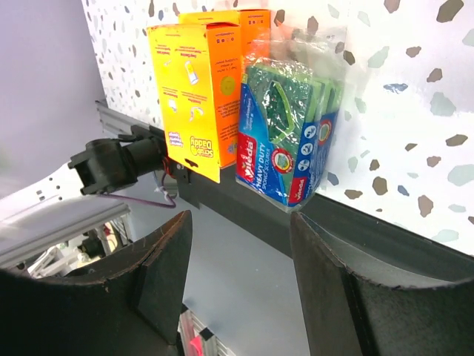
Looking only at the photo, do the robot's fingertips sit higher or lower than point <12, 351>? higher
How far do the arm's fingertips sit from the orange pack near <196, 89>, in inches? 6.9in
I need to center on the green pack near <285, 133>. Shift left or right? right
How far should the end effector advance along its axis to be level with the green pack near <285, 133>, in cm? 11.5cm
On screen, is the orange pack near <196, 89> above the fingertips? yes
